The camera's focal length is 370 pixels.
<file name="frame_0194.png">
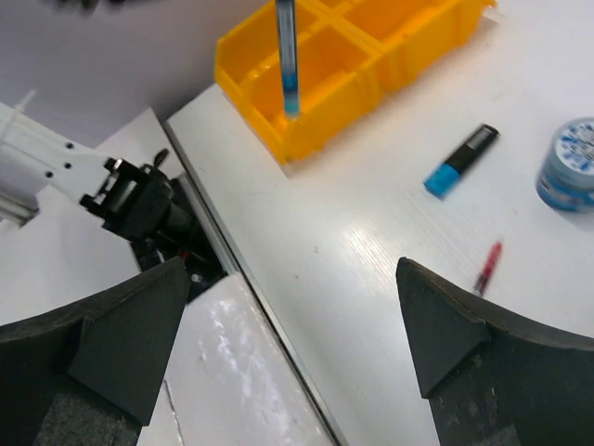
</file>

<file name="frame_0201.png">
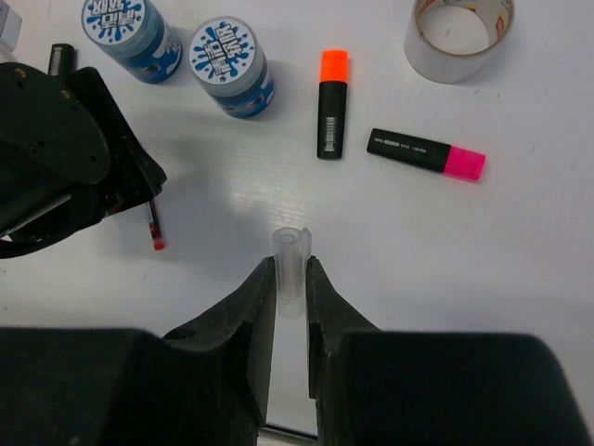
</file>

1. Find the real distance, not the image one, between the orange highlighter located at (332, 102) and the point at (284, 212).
11.4 cm
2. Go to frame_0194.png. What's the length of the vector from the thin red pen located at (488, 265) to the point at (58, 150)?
45.4 cm
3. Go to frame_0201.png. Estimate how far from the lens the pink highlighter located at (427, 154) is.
33.1 cm
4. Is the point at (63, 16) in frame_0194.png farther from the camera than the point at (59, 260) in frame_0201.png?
yep
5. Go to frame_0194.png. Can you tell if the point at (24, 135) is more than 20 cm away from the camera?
yep
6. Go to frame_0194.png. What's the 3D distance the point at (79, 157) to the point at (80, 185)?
2.9 cm
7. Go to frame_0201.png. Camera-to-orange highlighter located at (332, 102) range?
34.7 cm
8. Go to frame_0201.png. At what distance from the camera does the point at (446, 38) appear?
35.4 cm
